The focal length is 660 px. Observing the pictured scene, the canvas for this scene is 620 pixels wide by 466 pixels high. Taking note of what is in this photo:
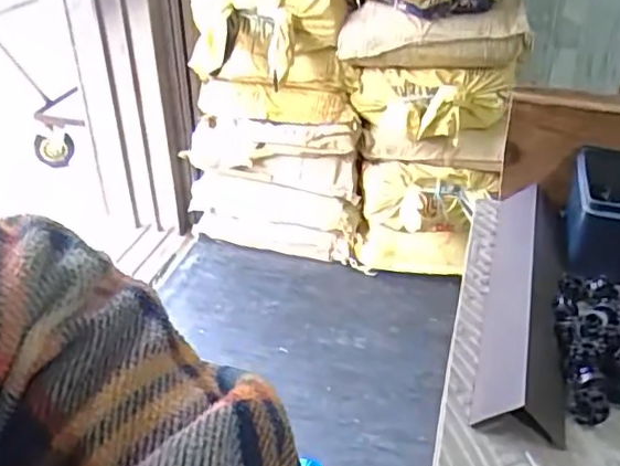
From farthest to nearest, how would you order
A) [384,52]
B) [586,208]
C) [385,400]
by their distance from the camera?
[384,52] → [385,400] → [586,208]

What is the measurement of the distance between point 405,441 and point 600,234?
102.5cm

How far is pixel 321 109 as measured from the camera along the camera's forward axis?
183.2 cm

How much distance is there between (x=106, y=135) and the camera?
7.600 feet

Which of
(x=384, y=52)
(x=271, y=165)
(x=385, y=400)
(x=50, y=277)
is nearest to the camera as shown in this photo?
(x=50, y=277)

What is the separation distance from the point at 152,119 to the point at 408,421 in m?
1.161

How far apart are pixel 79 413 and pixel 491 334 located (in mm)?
247

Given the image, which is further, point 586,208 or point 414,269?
point 414,269

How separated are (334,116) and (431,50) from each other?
13.28 inches

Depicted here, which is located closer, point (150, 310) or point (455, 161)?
point (150, 310)

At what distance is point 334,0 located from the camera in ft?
5.870

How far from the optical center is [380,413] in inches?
56.54

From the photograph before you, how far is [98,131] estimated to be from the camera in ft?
7.712

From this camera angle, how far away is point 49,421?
0.264 meters

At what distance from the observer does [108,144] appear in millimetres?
2369

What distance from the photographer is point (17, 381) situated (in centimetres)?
27.0

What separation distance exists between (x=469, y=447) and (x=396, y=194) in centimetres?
152.8

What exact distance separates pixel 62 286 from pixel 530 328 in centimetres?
26.0

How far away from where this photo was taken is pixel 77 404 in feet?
0.865

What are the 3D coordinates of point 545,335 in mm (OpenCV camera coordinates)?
(143, 62, 389)

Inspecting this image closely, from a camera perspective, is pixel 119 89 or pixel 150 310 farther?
pixel 119 89

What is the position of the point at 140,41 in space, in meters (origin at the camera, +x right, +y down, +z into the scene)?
(-0.471, -0.535, 1.878)

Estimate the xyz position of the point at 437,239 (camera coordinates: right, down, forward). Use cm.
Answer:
(36.2, 1.7, 184.4)
